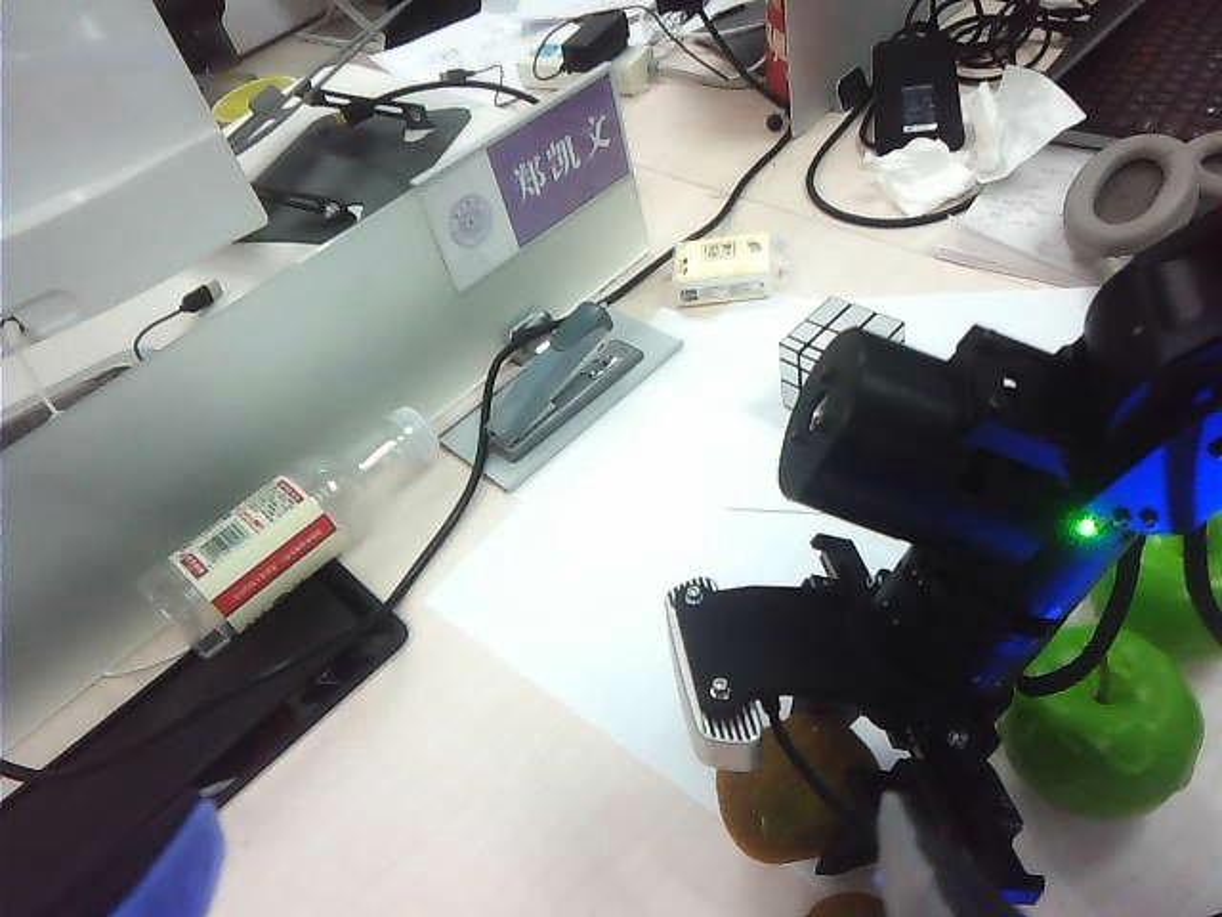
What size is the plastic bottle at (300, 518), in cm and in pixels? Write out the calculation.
True size ≈ 19.8 cm
Opposite edges: (171, 620), (425, 420)
Apparent size = √((425 − 171)² + (620 − 420)²) = 323 px
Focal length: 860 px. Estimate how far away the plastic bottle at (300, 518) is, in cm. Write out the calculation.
Depth = focal length × true size / apparent size = 860 × 19.8 / 323 = 52.7 cm
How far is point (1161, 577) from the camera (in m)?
0.40
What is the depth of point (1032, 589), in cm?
28.4
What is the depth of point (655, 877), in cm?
41.4
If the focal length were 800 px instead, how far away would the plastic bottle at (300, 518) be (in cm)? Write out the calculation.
Depth = focal length × true size / apparent size = 800 × 19.8 / 323 = 49.0 cm
